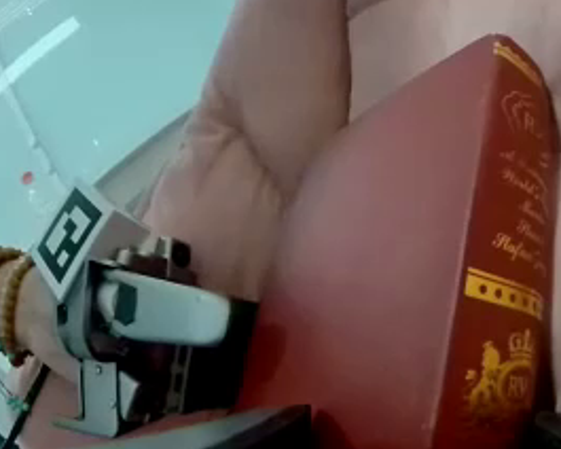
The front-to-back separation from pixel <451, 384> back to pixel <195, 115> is 31.3 centimeters.
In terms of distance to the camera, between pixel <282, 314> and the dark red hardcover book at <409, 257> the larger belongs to pixel <282, 314>.
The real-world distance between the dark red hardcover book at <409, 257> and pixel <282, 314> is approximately 7.6 centimeters.
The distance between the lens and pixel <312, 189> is 16.8 centimeters.
